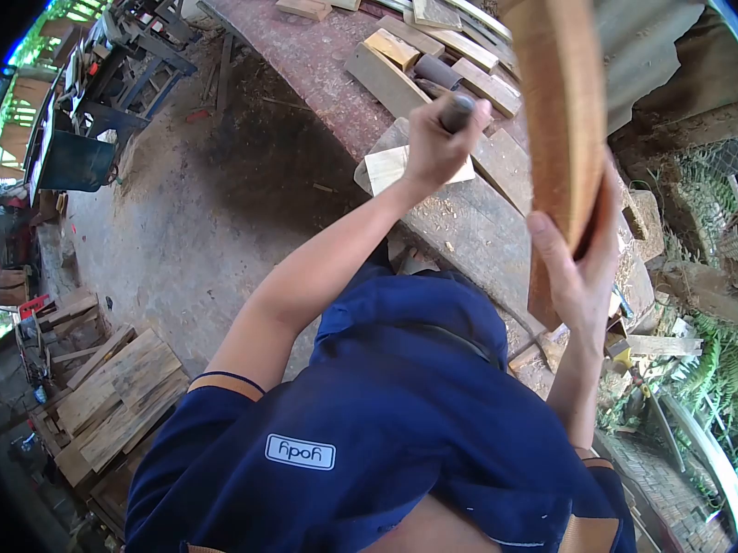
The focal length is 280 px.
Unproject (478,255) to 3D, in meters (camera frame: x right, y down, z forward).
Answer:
(0.188, -0.036, 0.462)

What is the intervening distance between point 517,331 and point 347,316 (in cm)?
46.2

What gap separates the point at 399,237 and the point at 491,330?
3.022ft

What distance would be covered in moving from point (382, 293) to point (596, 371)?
277mm

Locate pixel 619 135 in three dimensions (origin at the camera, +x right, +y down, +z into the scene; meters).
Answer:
(1.372, -0.800, 0.960)

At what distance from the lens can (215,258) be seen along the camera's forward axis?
4.350ft

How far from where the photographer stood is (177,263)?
136.8 centimetres

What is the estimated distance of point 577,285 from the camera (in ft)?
0.55

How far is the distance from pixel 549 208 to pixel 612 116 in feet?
3.64

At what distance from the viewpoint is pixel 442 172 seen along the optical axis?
26.4 centimetres

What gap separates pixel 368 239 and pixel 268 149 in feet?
4.02

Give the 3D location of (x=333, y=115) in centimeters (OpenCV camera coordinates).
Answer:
(-9.0, -38.4, 59.6)

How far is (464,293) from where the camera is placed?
0.38 meters

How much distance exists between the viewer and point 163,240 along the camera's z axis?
1366 mm

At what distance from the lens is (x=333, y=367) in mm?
208

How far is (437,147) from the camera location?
0.821 feet

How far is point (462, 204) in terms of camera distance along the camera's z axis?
45.0 centimetres

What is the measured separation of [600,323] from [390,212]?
230 millimetres
